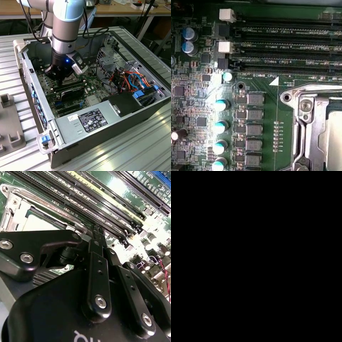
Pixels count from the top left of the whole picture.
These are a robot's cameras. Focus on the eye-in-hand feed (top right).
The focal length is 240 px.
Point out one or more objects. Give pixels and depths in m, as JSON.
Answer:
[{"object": "cpu cover", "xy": [307, 135], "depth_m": 0.156}, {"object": "green motherboard", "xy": [260, 50], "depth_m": 0.164}]

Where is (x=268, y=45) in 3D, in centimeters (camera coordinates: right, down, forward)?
(0.8, -2.7, 16.4)

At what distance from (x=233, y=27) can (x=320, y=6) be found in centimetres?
6.0

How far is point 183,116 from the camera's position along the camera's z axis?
16.9 cm

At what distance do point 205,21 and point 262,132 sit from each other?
3.39 inches

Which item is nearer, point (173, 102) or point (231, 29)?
point (231, 29)

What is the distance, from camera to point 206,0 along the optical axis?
0.558 feet

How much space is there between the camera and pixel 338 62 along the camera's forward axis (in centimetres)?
16.0

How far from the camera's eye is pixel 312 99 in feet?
0.514

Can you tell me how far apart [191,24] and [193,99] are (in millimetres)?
51

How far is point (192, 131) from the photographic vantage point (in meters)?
0.168

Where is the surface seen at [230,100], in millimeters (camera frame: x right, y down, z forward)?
(-18, 11, 167)

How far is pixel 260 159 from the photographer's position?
15.8 cm

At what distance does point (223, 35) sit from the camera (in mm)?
149

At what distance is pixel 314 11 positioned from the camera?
0.534 feet
